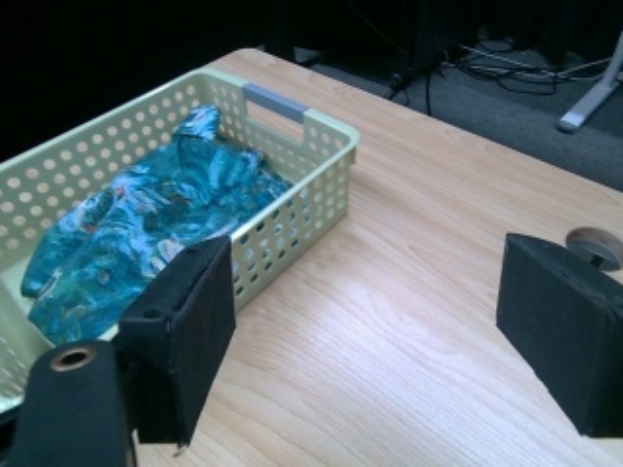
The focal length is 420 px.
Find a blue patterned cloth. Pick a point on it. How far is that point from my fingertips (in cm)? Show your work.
Where the fingertips would meet: pixel (361, 258), depth ≈ 11.2 cm
Blue patterned cloth: pixel (201, 183), depth ≈ 38.4 cm
Forward = object depth − fingertip depth = 38.4 − 11.2 = 27.2 cm
Right of the fingertips ≈ -12.4 cm
Down from the fingertips ≈ -5.1 cm
Distance = √(forward² + right² + down²) = √(27.2² + (-12.4)² + (-5.1)²) = 30.3 cm
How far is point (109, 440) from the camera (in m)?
0.048
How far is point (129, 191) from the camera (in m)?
0.343
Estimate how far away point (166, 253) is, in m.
0.336
